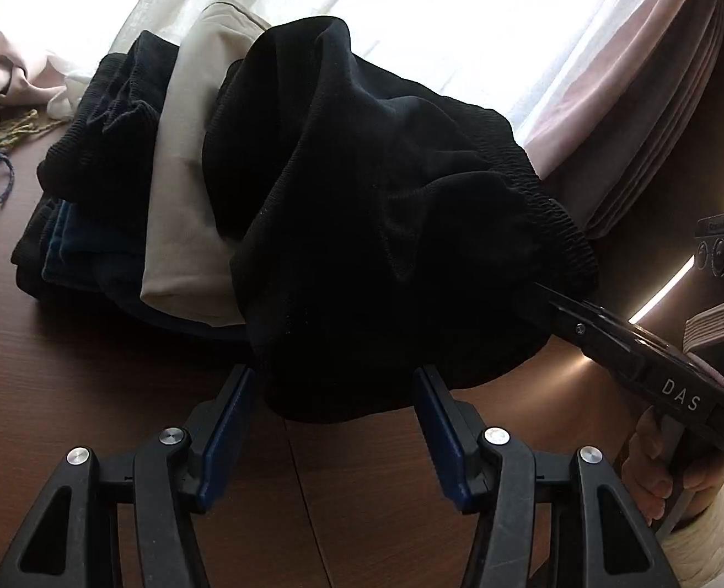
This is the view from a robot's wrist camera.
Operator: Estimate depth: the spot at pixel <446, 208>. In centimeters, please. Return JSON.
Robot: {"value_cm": 12.6}
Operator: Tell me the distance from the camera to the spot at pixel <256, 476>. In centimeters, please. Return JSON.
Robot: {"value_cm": 18.2}
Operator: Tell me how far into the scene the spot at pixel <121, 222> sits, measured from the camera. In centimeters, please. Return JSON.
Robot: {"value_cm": 11.8}
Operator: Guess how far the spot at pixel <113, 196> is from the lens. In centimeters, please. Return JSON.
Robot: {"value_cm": 11.2}
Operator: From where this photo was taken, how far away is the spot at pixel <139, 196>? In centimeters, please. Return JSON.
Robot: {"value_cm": 11.5}
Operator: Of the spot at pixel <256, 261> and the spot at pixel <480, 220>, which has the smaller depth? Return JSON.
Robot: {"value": "spot at pixel <256, 261>"}
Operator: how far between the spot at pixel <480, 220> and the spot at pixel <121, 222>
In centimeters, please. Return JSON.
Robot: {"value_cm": 15.4}
